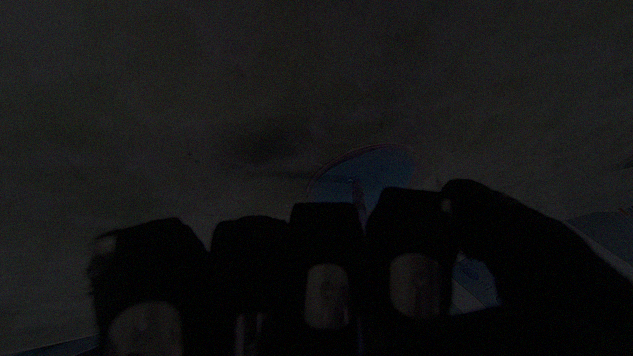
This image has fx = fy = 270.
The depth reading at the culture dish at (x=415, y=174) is 22.1 cm.
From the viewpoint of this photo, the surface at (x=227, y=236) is 8.6 cm away.
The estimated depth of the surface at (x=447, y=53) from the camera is 12.9 cm.
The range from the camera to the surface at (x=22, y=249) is 16.5 cm.
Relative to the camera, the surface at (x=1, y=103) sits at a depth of 9.4 cm.
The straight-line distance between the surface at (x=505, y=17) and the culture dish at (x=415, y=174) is 12.2 cm.
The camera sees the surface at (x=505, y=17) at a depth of 12.0 cm.
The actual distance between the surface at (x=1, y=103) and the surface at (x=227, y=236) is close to 9.6 cm.
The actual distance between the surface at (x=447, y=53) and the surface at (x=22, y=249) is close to 26.9 cm.
